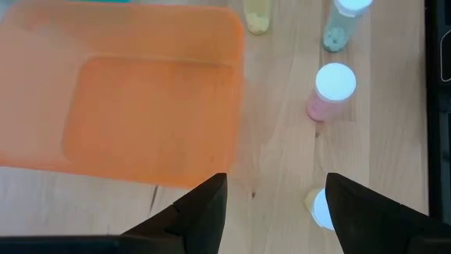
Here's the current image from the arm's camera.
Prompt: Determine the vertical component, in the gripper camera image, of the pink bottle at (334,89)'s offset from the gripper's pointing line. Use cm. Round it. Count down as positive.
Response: -3

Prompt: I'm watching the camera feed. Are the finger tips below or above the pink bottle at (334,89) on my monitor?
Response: Below

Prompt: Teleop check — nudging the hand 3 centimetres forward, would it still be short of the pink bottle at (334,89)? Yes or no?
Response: Yes

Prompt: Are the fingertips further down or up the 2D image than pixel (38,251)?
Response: Up

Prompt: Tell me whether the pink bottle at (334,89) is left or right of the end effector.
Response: right

